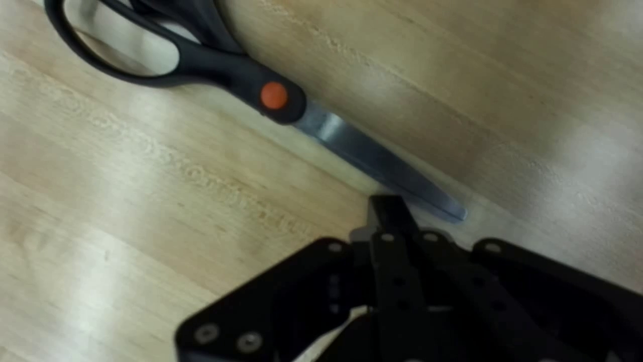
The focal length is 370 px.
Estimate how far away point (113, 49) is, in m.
0.17
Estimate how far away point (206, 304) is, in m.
0.18
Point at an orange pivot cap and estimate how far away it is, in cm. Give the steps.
Location: (273, 91)
Edge pixels: (274, 81), (274, 109)
Span in the image = 109 − 81 = 28 px
Real span ≈ 1.1 cm
Depth = focal length × real span ÷ span in the image = 370 × 1.1 ÷ 28 = 14.5 cm
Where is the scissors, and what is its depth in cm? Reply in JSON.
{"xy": [215, 63], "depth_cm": 15.5}
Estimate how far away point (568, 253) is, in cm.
17.3
